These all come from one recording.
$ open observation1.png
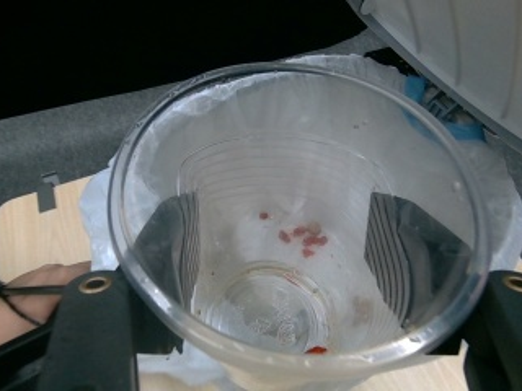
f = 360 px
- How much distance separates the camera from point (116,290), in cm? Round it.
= 7
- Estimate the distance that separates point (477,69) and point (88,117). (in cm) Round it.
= 148
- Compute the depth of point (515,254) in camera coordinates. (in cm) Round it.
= 19
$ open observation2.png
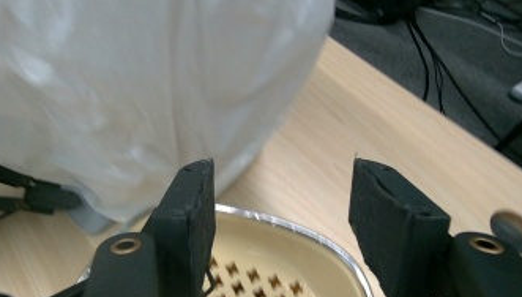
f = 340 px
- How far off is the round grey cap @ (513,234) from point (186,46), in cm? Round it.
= 37
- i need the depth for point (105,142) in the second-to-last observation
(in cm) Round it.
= 134
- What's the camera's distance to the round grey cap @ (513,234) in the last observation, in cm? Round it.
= 35
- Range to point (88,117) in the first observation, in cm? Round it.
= 140
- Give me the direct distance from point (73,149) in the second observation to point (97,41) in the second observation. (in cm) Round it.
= 8
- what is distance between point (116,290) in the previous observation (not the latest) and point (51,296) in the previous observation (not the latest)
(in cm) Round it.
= 25
